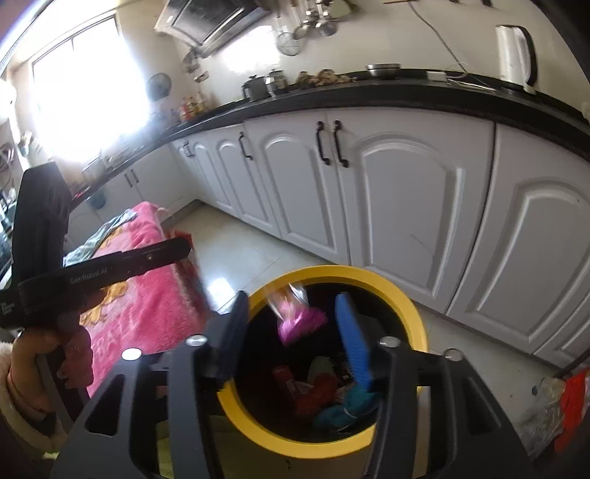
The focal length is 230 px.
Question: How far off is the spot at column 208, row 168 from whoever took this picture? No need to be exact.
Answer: It's roughly 51 in from the lens.

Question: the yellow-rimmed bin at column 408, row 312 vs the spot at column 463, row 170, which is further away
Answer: The spot at column 463, row 170.

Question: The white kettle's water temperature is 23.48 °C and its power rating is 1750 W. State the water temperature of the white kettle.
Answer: The white kettle's water temperature is 23.48 °C.

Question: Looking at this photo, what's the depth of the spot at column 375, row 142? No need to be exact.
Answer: Estimated at 18 in.

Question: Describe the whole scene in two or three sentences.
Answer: This is a kitchen with a row of panelled cabinets under a long dark countertop and a bright window at the far left. A round black bin with a yellow rim sits on the tiled floor with various items inside. A pink patterned cloth is at the left, near a hand holding a black device.

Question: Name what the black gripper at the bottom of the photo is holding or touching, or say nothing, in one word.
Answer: Nothing

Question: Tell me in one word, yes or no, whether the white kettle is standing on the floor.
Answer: No

